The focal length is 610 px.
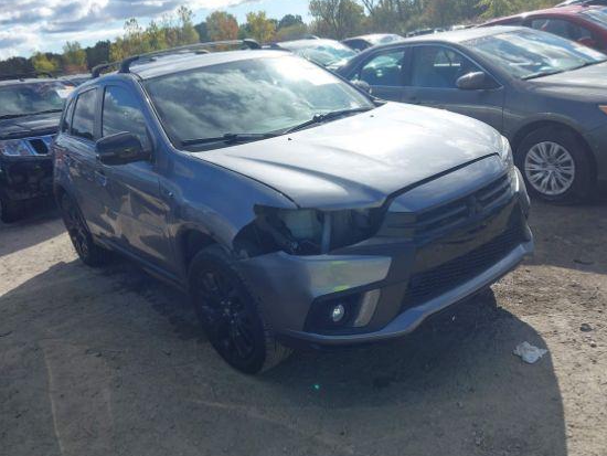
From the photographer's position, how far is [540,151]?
18.5 feet

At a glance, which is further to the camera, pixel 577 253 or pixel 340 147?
pixel 577 253

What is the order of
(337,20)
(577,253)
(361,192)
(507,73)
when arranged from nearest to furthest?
(361,192)
(577,253)
(507,73)
(337,20)

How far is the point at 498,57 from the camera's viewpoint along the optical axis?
20.2 ft

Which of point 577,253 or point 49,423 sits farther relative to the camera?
point 577,253

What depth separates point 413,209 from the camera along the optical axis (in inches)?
116

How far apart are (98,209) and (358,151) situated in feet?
8.50

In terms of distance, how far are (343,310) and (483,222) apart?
0.92m

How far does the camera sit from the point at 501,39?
649 cm

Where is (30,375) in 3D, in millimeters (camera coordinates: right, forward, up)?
(-1844, 4089, -998)

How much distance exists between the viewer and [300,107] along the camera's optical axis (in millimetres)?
4254

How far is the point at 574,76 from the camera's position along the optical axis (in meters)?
5.80

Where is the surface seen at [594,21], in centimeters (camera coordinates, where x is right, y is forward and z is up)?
(395, 825, 280)

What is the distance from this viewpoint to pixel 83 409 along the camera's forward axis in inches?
142

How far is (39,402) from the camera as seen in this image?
12.3 feet

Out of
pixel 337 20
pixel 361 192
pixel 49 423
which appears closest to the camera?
pixel 361 192

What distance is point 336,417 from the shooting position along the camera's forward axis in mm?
3162

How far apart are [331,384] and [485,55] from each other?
162 inches

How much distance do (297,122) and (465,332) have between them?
5.70ft

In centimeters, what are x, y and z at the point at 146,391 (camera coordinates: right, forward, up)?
(-95, 366, -99)

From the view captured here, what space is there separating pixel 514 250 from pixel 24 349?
11.5 ft

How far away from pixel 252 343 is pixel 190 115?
5.19ft

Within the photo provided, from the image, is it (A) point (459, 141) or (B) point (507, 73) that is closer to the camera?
(A) point (459, 141)
